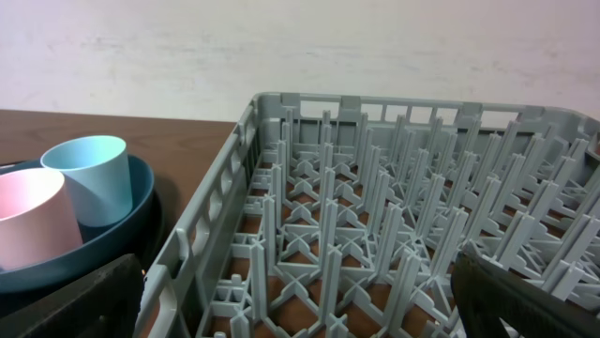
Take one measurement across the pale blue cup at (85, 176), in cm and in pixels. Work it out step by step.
True span ≈ 9.9 cm
Edges: (81, 138), (92, 226)
Span in the image = √((92 - 81)² + (226 - 138)²) = 89 px
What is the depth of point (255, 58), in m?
0.556
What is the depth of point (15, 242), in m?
0.232
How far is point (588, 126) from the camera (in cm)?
42.7
